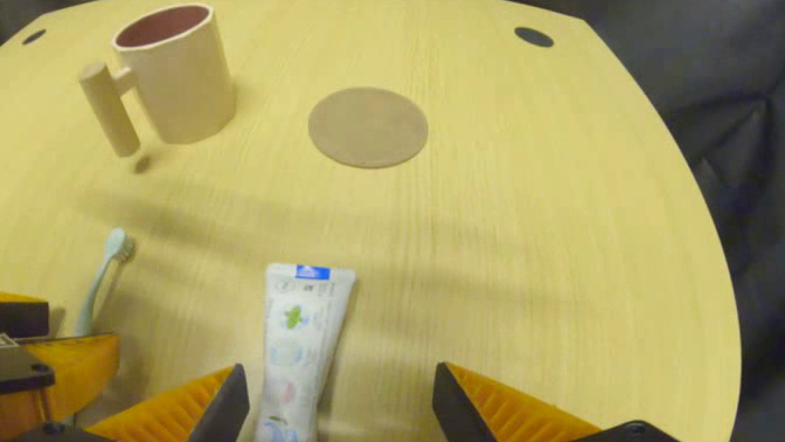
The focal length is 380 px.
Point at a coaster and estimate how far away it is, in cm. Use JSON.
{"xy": [368, 126], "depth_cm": 29.2}
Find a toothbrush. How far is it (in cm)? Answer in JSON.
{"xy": [103, 274], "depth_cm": 20.4}
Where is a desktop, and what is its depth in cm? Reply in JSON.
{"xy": [556, 244], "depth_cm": 23.0}
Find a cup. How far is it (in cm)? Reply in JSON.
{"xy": [173, 75], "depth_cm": 22.5}
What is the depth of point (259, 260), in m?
0.23
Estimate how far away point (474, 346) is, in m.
0.19
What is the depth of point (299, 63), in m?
0.34
